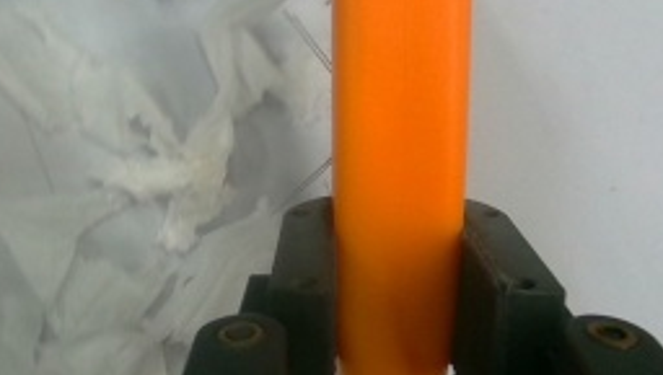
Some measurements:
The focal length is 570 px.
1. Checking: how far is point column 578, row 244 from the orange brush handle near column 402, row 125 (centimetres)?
around 16.1 centimeters
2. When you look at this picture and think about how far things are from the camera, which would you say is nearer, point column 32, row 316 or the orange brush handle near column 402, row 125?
the orange brush handle near column 402, row 125
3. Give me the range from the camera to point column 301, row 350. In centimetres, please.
around 7.7 centimeters
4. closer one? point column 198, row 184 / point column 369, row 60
point column 369, row 60
